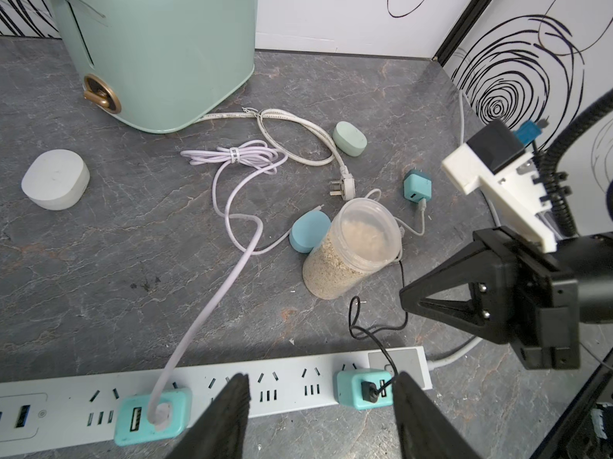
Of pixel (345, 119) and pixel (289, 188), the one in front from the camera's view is pixel (289, 188).
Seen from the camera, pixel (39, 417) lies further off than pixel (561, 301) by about 4.8 cm.
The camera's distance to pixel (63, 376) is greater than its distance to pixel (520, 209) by 5.6 cm.
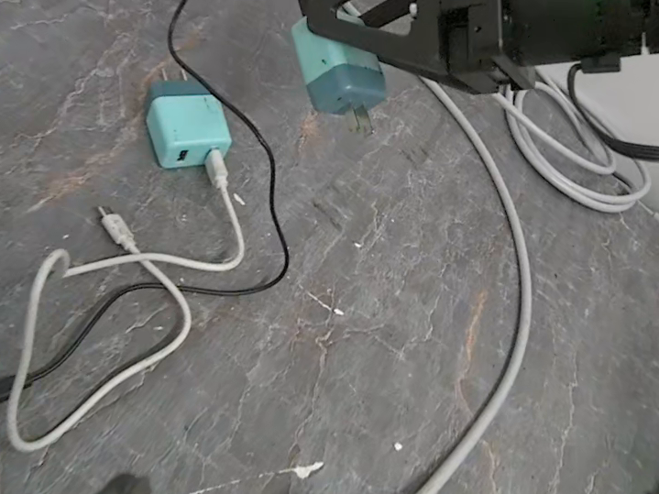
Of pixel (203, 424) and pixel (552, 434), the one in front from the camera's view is pixel (203, 424).
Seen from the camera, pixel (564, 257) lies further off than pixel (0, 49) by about 11.6 cm.
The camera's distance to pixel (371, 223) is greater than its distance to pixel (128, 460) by 11.7 cm.
